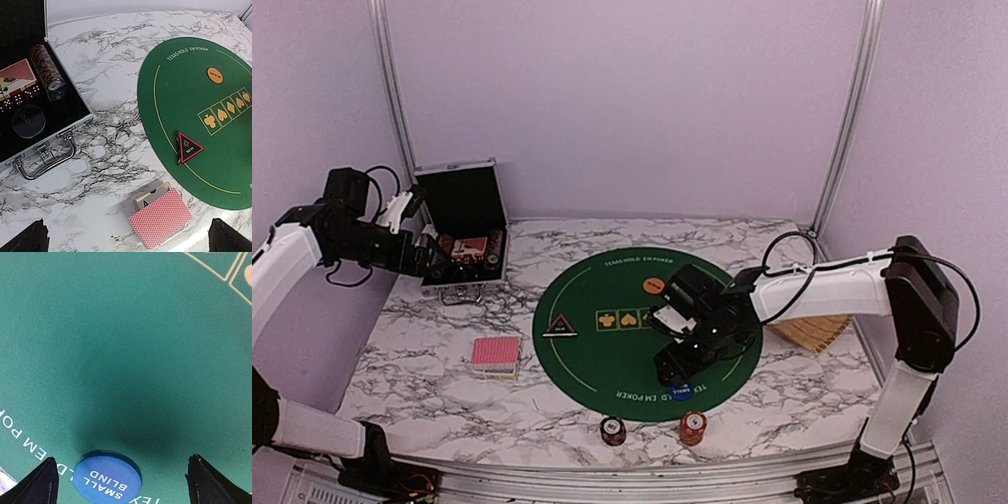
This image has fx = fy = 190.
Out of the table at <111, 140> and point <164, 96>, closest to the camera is the table at <111, 140>.
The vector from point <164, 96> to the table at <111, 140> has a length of 15.3 cm.
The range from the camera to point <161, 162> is 34.5 cm.
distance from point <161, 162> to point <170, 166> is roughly 2.0 cm
